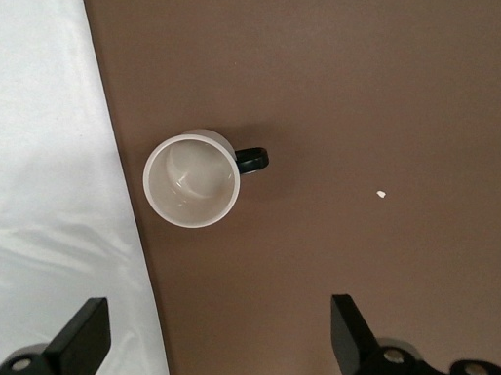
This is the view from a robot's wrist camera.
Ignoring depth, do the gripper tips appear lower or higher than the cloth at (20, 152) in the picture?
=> The gripper tips are lower in the picture.
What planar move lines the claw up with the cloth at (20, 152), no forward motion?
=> To aim the arm at the cloth at (20, 152), jog it 0.257 metres left and 0.040 metres up.
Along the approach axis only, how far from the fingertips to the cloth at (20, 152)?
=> Only counting the approach direction, the cloth at (20, 152) is forward of the fingertip plane by 0.296 metres.
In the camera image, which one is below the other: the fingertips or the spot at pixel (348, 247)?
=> The fingertips appear below the spot at pixel (348, 247) in the camera image.
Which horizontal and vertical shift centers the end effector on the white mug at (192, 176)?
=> For a straight-on approach to the white mug at (192, 176), shift the end effector 0.051 metres left and 0.010 metres up.
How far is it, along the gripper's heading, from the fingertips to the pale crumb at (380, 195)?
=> To be level with the pale crumb at (380, 195), the gripper must still advance 0.296 metres.
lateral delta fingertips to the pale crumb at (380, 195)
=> The sideways correction needed to align the end effector with the pale crumb at (380, 195) is 0.179 metres right.
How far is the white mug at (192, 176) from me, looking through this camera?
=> The estimated depth of the white mug at (192, 176) from the camera is 0.458 metres.
